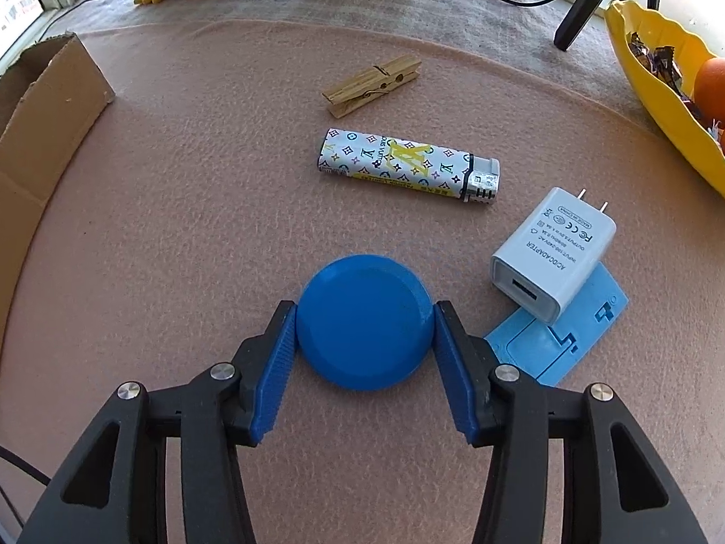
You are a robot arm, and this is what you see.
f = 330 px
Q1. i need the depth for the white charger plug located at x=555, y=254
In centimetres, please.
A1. 10.7 cm

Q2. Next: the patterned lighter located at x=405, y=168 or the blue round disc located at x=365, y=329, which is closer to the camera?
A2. the blue round disc

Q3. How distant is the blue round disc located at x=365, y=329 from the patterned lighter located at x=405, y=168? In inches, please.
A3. 2.8 in

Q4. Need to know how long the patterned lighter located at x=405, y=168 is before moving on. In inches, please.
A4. 3.2 in

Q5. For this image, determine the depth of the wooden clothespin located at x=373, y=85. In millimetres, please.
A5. 162 mm

